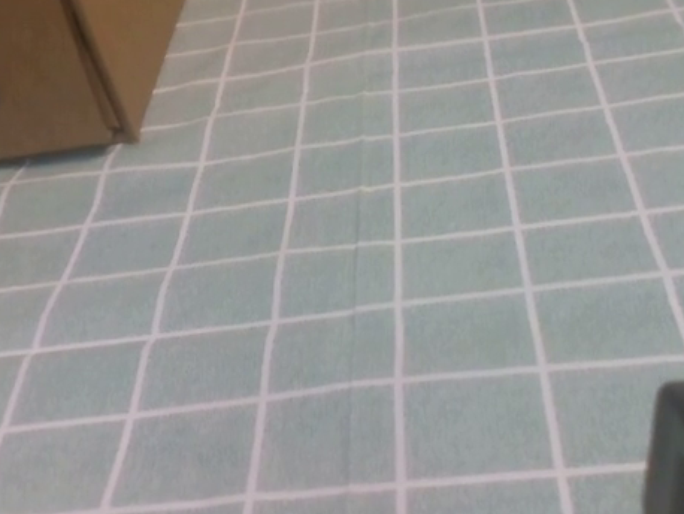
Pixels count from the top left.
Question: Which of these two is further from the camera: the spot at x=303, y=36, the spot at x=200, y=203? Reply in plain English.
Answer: Comparing the spot at x=200, y=203 and the spot at x=303, y=36, the more distant object is the spot at x=303, y=36.

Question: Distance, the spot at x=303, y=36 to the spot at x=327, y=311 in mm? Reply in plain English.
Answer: As the crow flies, the spot at x=303, y=36 to the spot at x=327, y=311 is 228 mm.

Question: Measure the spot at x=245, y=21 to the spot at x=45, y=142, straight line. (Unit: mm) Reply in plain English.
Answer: The Euclidean distance from the spot at x=245, y=21 to the spot at x=45, y=142 measures 151 mm.

